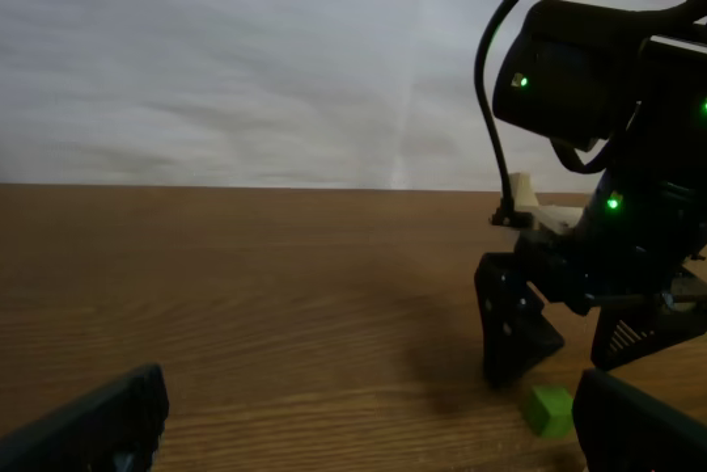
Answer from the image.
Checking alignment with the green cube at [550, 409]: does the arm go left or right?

Right

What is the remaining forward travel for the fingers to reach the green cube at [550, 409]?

15.8 cm

